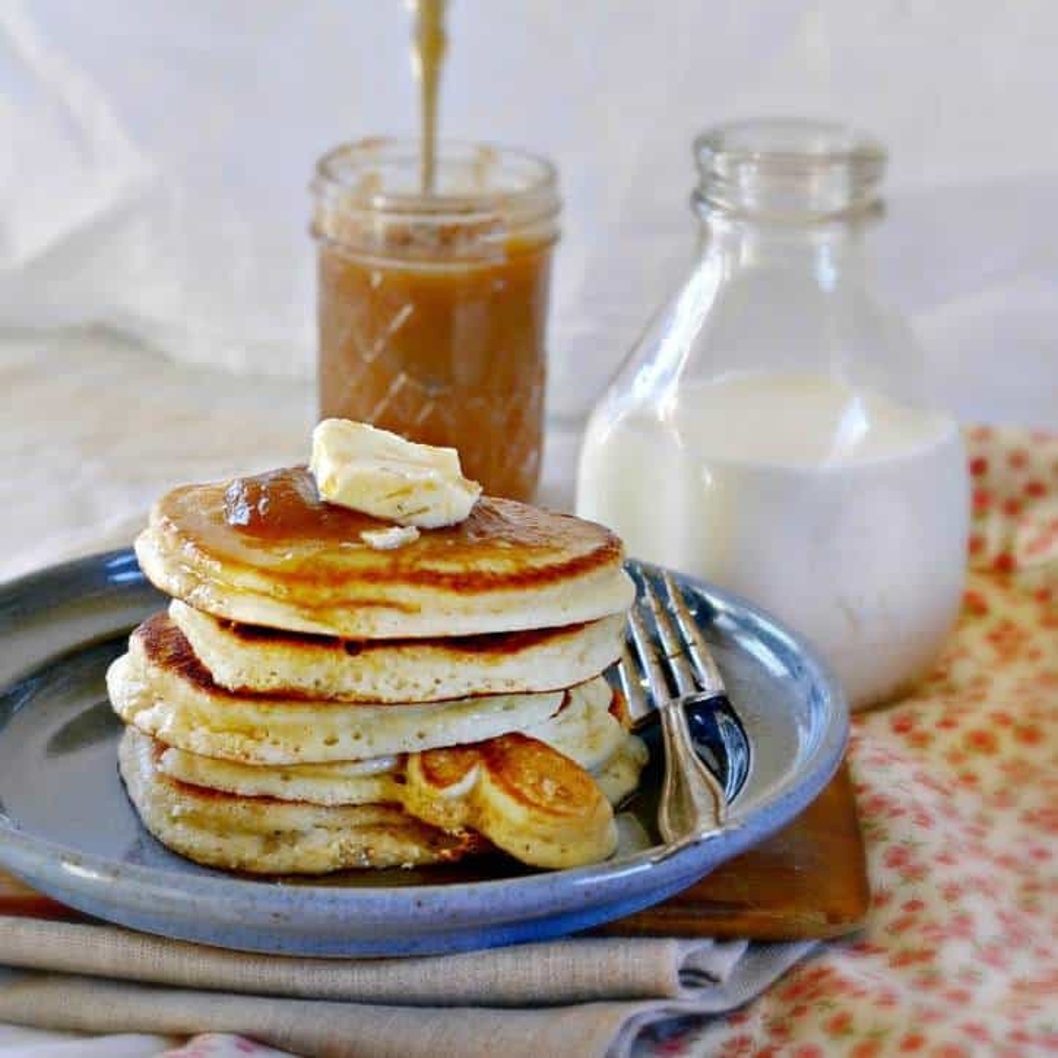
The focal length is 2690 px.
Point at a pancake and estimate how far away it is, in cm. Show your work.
Pixel: (364, 582)
Edges: (136, 547), (632, 586)
Apparent size = √((632 − 136)² + (586 − 547)²) = 498 px
Real size ≈ 10.6 cm
Distance = focal length × real size ÷ apparent size = 2690 × 10.6 ÷ 498 = 57.3 cm
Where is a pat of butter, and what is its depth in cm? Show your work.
Pixel: (389, 475)
Edges: (313, 449), (472, 504)
Apparent size = √((472 − 313)² + (504 − 449)²) = 168 px
Real size ≈ 3.7 cm
Distance = focal length × real size ÷ apparent size = 2690 × 3.7 ÷ 168 = 59.2 cm
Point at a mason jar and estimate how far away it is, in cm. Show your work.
Pixel: (440, 300)
Edges: (405, 142), (490, 493)
Apparent size = √((490 − 405)² + (493 − 142)²) = 361 px
Real size ≈ 11.2 cm
Distance = focal length × real size ÷ apparent size = 2690 × 11.2 ÷ 361 = 83.5 cm
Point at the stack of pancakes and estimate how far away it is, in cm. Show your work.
Pixel: (374, 683)
Edges: (111, 670), (620, 700)
Apparent size = √((620 − 111)² + (700 − 670)²) = 510 px
Real size ≈ 10.9 cm
Distance = focal length × real size ÷ apparent size = 2690 × 10.9 ÷ 510 = 57.5 cm
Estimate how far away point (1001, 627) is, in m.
0.80
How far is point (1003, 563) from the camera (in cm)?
84.7
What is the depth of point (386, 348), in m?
0.83
